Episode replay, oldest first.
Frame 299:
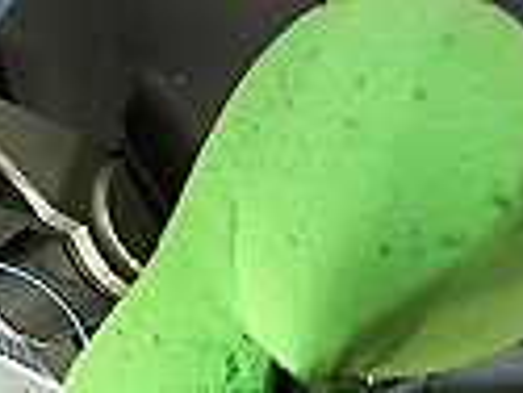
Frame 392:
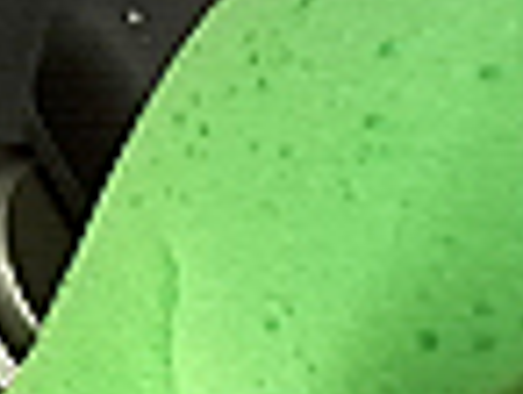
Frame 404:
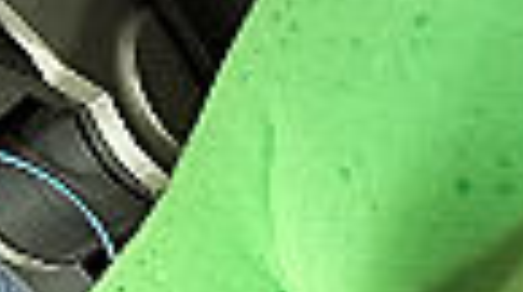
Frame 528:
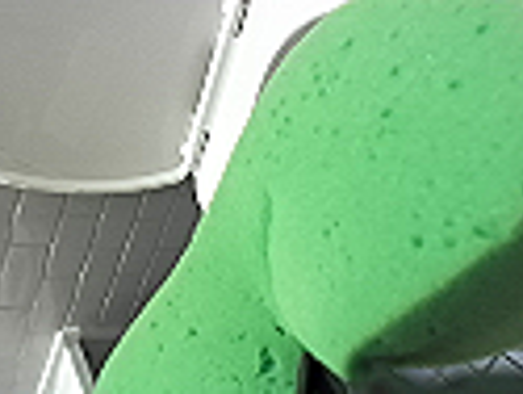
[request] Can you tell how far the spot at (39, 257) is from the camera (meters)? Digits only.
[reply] 0.77
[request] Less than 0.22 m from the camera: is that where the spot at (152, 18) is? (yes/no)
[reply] No
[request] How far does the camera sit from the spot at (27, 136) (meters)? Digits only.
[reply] 0.42
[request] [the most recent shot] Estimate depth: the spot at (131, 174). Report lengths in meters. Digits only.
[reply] 0.48
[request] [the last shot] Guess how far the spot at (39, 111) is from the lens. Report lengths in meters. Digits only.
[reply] 0.42
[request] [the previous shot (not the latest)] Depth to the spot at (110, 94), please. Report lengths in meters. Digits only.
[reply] 0.23
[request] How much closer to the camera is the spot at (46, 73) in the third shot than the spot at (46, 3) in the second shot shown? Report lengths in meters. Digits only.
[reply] 0.08
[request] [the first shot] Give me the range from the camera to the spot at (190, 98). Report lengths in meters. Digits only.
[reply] 0.28
